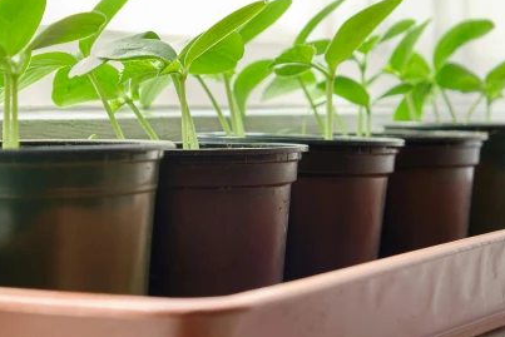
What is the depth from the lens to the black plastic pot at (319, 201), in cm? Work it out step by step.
Edges: (229, 140), (403, 140)
Real span across the view ≈ 10.8 cm
Span in the image = 403 - 229 = 174 px
Focal length ≈ 1060 px
Depth = focal length · real span / span in the image = 1060 · 10.8 / 174 = 65.8 cm
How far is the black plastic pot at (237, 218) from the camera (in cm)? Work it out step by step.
Edges: (154, 216), (289, 216)
Real span across the view ≈ 7.1 cm
Span in the image = 289 - 154 = 135 px
Depth = focal length · real span / span in the image = 1060 · 7.1 / 135 = 55.7 cm
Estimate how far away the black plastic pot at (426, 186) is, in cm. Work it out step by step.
Edges: (419, 130), (419, 249)
Real span across the view ≈ 8.6 cm
Span in the image = 249 - 130 = 119 px
Depth = focal length · real span / span in the image = 1060 · 8.6 / 119 = 76.6 cm
